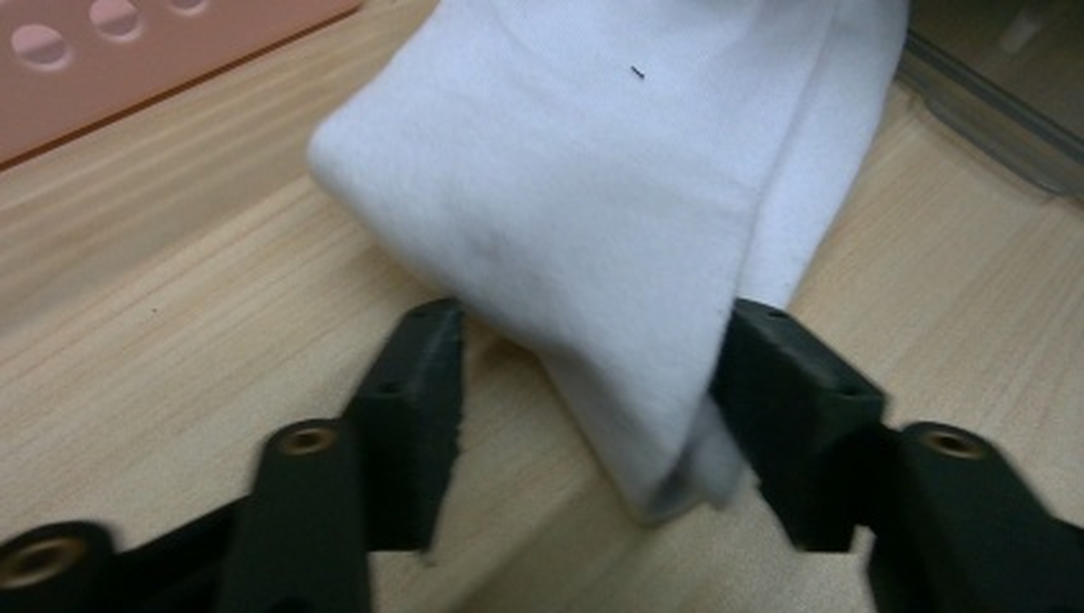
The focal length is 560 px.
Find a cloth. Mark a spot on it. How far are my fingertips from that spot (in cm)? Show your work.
Where the fingertips would meet: pixel (589, 343), depth ~ 11.4 cm
Cloth: pixel (576, 192), depth ~ 9.0 cm
Forward = object depth - fingertip depth = 9.0 - 11.4 = -2.4 cm
Right of the fingertips ~ -0.4 cm
Down from the fingertips ~ -2.6 cm
Straight-line distance = sqrt(forward**2 + right**2 + down**2) = sqrt((-2.4)**2 + (-0.4)**2 + (-2.6)**2) = 3.6 cm
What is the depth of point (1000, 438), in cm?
11.4
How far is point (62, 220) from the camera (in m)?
0.122
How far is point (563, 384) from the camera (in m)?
0.090
